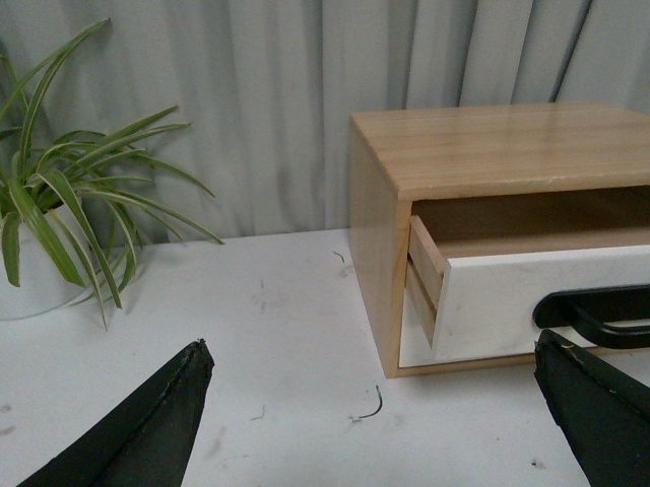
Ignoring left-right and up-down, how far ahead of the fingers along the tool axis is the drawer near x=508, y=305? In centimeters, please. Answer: ~12.3 centimeters
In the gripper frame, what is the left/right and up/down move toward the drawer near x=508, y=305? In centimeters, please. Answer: right: 10.6 centimeters, down: 8.7 centimeters
